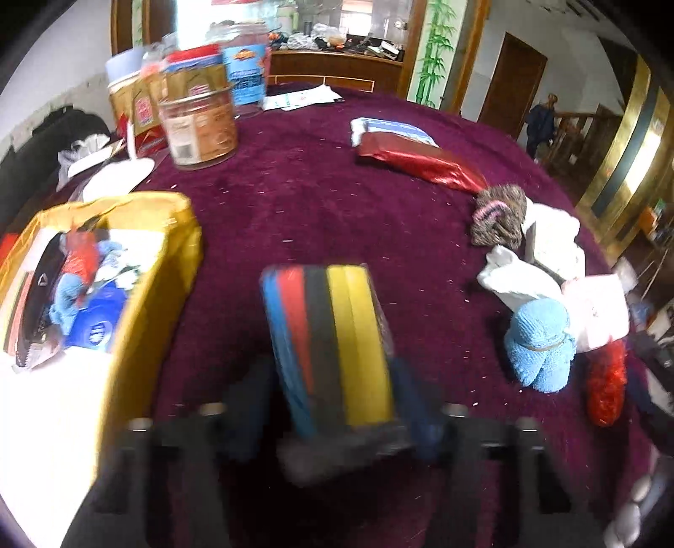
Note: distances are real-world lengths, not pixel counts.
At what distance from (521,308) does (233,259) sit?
7.14 inches

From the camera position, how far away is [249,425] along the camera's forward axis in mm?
68

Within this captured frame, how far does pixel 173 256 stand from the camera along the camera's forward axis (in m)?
0.117

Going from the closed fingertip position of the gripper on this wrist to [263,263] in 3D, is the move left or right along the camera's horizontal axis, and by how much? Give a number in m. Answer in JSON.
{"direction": "left", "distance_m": 0.044}

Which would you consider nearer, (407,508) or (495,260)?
(407,508)

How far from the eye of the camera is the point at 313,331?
3.67 inches

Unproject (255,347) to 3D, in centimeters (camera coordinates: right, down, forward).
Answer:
(-4.1, 2.9, 12.9)

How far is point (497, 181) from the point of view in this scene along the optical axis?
0.292 meters

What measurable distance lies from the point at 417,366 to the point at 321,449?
7.6cm

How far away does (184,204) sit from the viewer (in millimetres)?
130

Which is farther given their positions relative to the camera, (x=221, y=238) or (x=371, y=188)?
(x=371, y=188)

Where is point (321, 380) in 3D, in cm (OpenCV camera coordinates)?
(-0.4, 3.2, 8.9)

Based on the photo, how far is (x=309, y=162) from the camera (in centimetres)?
24.2

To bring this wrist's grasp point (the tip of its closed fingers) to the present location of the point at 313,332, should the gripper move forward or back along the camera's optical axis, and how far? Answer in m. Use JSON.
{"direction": "back", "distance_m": 0.038}

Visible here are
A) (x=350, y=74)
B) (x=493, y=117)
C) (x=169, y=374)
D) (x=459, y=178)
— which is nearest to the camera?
(x=169, y=374)

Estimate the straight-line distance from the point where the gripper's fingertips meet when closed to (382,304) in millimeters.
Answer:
46

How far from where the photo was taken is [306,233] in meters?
0.180

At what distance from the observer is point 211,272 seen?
154 millimetres

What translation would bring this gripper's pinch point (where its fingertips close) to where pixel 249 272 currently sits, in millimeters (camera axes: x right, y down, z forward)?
(-52, -46, 25)

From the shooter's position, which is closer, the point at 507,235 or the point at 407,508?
the point at 407,508

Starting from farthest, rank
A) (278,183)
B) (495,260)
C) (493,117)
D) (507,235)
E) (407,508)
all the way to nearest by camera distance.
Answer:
(493,117)
(278,183)
(507,235)
(495,260)
(407,508)

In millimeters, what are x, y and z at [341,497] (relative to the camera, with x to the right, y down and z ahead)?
(4, 94, 90)

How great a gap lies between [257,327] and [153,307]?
0.057m

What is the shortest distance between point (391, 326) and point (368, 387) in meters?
0.062

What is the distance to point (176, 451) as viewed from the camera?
55 mm

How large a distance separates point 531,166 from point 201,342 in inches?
24.17
